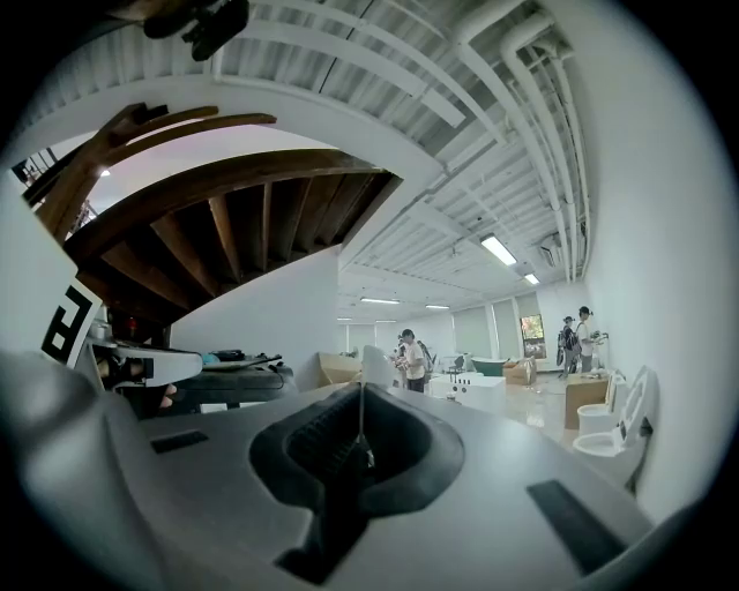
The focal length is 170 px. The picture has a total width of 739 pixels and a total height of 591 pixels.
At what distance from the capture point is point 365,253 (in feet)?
8.877

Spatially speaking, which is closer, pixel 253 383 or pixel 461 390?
pixel 253 383

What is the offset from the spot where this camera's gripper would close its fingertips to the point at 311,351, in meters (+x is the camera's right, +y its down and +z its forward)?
(-0.579, 0.513, 1.713)

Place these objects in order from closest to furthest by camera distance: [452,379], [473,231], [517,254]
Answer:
1. [473,231]
2. [517,254]
3. [452,379]

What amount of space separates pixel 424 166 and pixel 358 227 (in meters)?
0.946

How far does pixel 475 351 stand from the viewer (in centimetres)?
503.8

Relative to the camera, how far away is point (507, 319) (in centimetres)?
455.0

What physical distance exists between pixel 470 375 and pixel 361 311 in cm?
336.2

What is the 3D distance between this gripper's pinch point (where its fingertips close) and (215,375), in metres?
0.589

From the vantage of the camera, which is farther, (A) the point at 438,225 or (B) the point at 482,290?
(B) the point at 482,290

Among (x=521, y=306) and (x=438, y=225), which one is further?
(x=521, y=306)

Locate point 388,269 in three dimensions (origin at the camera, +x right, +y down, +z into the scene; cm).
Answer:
(45.6, -58.3, 332.8)

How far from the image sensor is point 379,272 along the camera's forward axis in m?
3.275

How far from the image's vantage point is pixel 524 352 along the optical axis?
3988 mm

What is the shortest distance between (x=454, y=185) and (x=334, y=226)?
50.44 inches

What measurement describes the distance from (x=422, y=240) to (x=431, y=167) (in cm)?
139.6

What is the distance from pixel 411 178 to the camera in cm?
112.9

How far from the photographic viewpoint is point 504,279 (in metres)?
3.903

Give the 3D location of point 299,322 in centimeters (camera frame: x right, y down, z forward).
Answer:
(-70.4, 24.8, 181.0)

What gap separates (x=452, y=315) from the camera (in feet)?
18.668

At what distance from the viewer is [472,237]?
200.9cm

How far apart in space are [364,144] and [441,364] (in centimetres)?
623.5

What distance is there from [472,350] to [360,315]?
3.885 m

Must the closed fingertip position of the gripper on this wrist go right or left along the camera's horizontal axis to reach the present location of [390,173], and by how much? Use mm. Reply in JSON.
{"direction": "right", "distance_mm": 226}

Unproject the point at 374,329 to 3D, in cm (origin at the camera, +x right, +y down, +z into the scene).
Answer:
(34.1, 105.4, 605.9)

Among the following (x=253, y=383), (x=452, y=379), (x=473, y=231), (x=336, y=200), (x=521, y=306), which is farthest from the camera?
(x=521, y=306)

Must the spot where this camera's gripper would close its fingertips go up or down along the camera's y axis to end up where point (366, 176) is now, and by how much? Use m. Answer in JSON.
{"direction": "up", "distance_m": 0.978}
